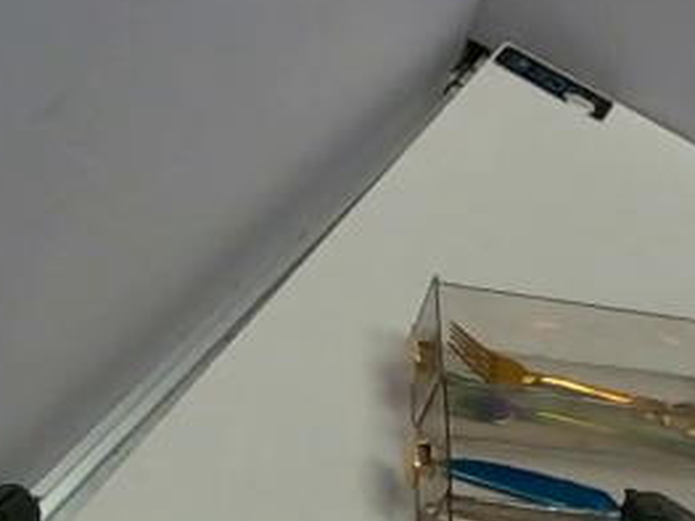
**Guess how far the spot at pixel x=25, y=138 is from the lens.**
44.6 cm

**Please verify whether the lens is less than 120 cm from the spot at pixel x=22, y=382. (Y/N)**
Y

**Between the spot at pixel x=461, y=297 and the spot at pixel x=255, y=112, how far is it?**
17.8 cm

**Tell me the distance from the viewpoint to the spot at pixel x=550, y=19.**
93.8 cm

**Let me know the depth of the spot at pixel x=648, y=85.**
92.7 cm

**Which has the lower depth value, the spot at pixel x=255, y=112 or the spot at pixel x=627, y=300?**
the spot at pixel x=255, y=112

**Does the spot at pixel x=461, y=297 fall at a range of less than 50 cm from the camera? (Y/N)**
N

